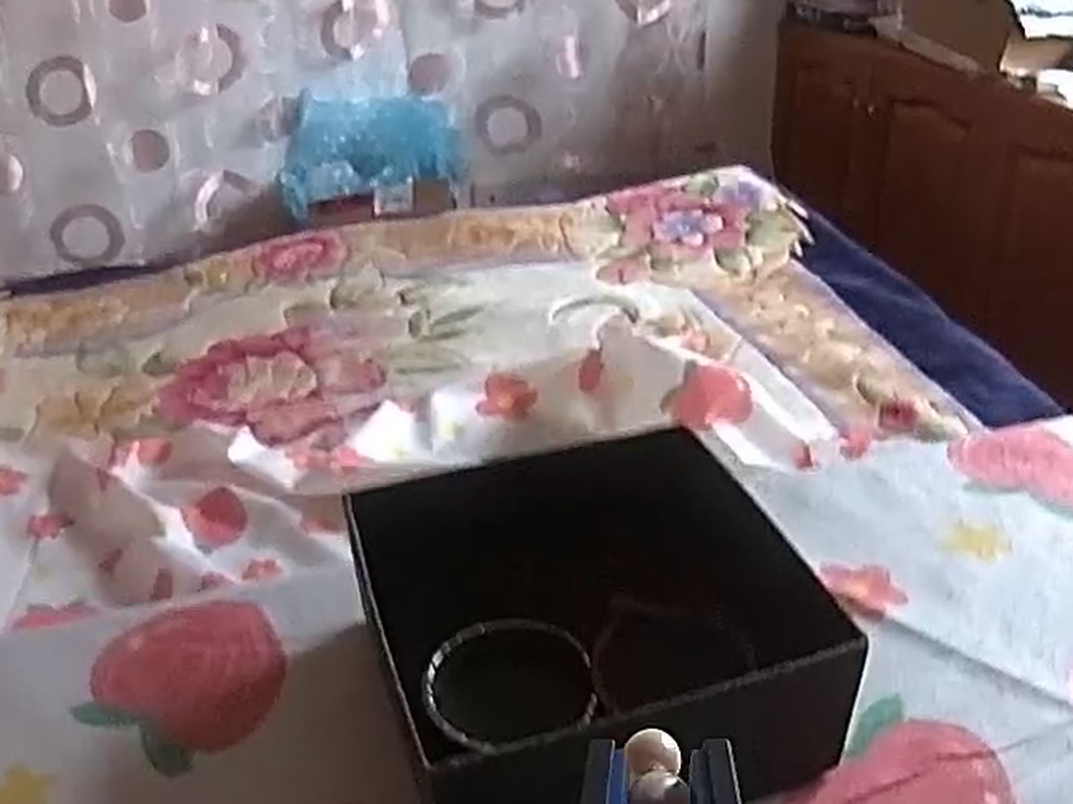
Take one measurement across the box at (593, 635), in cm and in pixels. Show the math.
Real size ≈ 14.4 cm
Edges: (393, 691), (816, 573)
Size in the image = √((816 − 393)² + (691 − 573)²) = 439 px
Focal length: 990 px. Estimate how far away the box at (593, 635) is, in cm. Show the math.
Distance from the camera = focal length × real size ÷ size in the image = 990 × 14.4 ÷ 439 = 32.5 cm
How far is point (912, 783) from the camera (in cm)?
30.1
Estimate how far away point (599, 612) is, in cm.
35.6
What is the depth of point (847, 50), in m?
1.949
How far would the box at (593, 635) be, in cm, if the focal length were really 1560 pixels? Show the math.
Distance from the camera = focal length × real size ÷ size in the image = 1560 × 14.4 ÷ 439 = 51.2 cm
